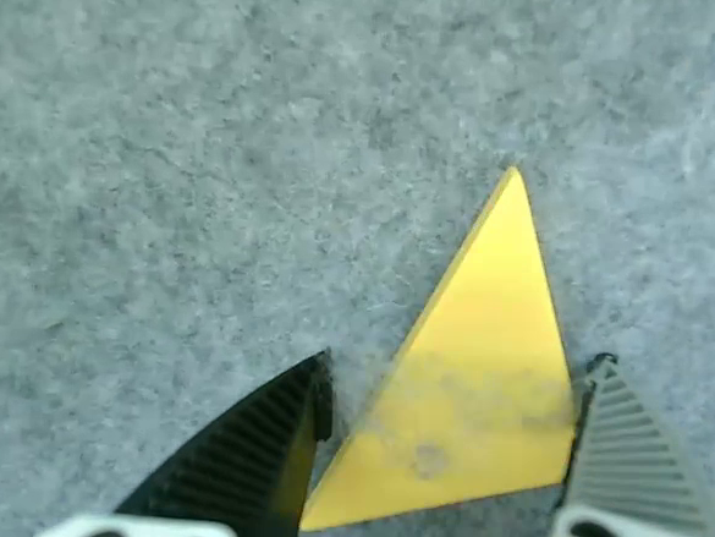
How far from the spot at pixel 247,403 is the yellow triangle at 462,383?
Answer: approx. 0.041m
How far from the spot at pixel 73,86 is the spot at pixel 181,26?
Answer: approx. 0.023m
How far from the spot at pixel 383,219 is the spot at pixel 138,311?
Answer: approx. 0.055m
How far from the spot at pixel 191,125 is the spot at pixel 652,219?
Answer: approx. 0.087m
